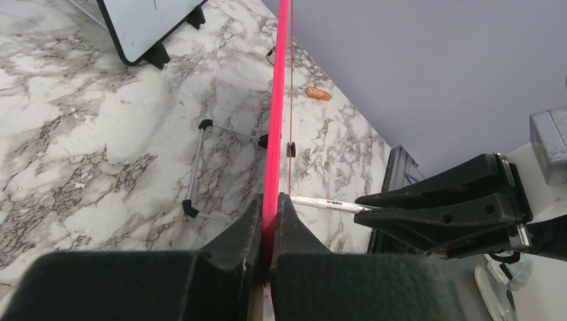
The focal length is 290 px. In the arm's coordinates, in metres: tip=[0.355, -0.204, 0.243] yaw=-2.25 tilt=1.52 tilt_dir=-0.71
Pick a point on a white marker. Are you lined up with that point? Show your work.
White marker: at (349, 206)
Where the gripper would land if lowered straight down: (148, 289)
Offset right in the image ≈ 0.126 m
Offset up in the image ≈ 0.061 m
Image right, in the arm's axes = (cos(yaw), sin(yaw)) = (cos(-2.25), sin(-2.25)) = (-0.628, -0.778)
Image up, in the arm's axes = (-sin(yaw), cos(yaw)) = (0.778, -0.628)
Move = offset right * image right + offset up * image up = 0.126 * (-0.628, -0.778) + 0.061 * (0.778, -0.628) = (-0.032, -0.136) m
Goal = tip + move = (0.355, -0.204) + (-0.032, -0.136) = (0.323, -0.340) m
Length of the move = sqrt((-0.032)^2 + (-0.136)^2) = 0.140 m
Lined up (within 0.02 m)? 0.140 >= 0.02, so no
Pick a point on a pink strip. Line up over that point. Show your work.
Pink strip: at (270, 173)
Where the gripper would land if lowered straight down: (148, 289)
Offset right in the image ≈ -0.018 m, ignoring height (the point only appears right of the landing spot because of the viewpoint)
Offset up in the image ≈ -0.005 m, ignoring height (the point only appears above the landing spot because of the viewpoint)
Image right, in the arm's axes = (cos(yaw), sin(yaw)) = (cos(-2.25), sin(-2.25)) = (-0.628, -0.778)
Image up, in the arm's axes = (-sin(yaw), cos(yaw)) = (0.778, -0.628)
Move = offset right * image right + offset up * image up = -0.018 * (-0.628, -0.778) + (-0.005) * (0.778, -0.628) = (0.007, 0.017) m
Goal = tip + move = (0.355, -0.204) + (0.007, 0.017) = (0.362, -0.187) m
Length of the move = sqrt(0.007^2 + 0.017^2) = 0.018 m
Lined up already (within 0.02 m)? 0.018 < 0.02, so yes
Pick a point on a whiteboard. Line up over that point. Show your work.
Whiteboard: at (140, 20)
Where the gripper would land if lowered straight down: (148, 289)
Offset right in the image ≈ -0.113 m
Offset up in the image ≈ 0.309 m
Image right, in the arm's axes = (cos(yaw), sin(yaw)) = (cos(-2.25), sin(-2.25)) = (-0.628, -0.778)
Image up, in the arm's axes = (-sin(yaw), cos(yaw)) = (0.778, -0.628)
Move = offset right * image right + offset up * image up = -0.113 * (-0.628, -0.778) + 0.309 * (0.778, -0.628) = (0.311, -0.106) m
Goal = tip + move = (0.355, -0.204) + (0.311, -0.106) = (0.666, -0.310) m
Length of the move = sqrt(0.311^2 + (-0.106)^2) = 0.329 m
Lined up already (within 0.02 m)? 0.329 >= 0.02, so no
